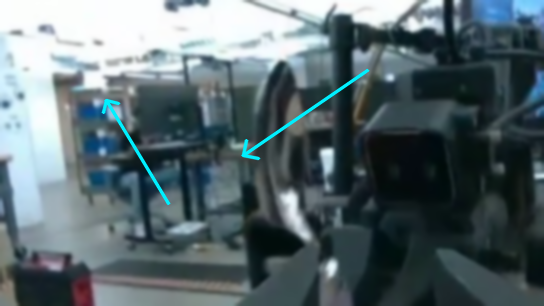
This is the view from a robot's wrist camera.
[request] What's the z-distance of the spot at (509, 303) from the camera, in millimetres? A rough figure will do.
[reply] 73
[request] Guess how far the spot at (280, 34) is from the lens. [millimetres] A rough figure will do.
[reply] 5365
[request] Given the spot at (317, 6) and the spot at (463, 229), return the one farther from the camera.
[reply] spot at (317, 6)
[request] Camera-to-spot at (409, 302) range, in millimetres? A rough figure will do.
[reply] 189
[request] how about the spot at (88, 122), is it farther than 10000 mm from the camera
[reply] no
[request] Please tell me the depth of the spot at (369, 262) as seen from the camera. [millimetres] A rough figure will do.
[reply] 227
